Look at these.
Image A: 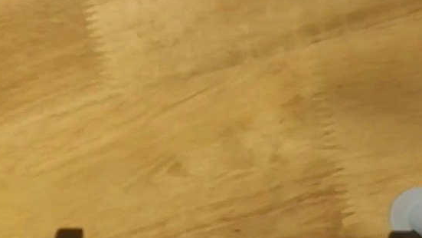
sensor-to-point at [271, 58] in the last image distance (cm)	23.8
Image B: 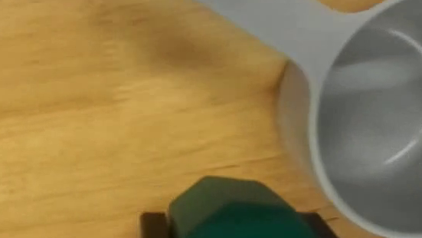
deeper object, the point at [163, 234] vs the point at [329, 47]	point at [329, 47]
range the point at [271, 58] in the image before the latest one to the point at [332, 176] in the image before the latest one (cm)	5.5
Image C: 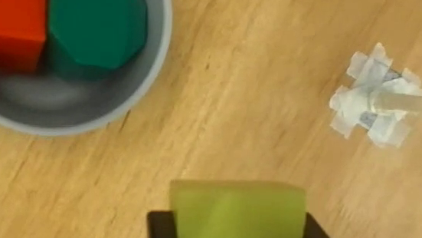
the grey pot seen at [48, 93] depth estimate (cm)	25.2
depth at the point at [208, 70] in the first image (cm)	23.5
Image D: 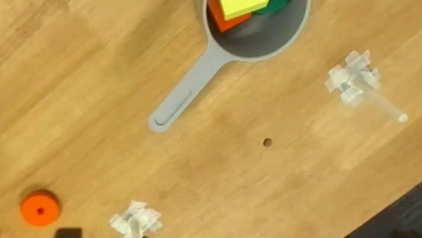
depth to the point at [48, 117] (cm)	50.7
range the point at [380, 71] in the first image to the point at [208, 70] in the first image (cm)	6.9
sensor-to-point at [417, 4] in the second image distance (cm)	22.1
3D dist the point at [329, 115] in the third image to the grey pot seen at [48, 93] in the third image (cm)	14.2
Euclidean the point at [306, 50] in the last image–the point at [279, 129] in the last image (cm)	7.9
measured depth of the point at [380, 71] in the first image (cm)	24.3
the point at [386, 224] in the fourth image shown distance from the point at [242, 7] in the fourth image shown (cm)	123.1
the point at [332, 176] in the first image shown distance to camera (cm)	24.0
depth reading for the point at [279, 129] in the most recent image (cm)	56.8
